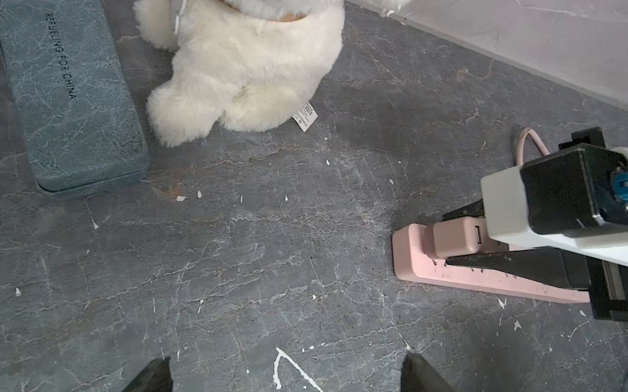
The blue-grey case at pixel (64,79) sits 198 mm from the camera.
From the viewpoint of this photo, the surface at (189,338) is 211 mm away.
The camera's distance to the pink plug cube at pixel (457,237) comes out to 262 mm.
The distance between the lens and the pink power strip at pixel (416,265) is 281 mm.
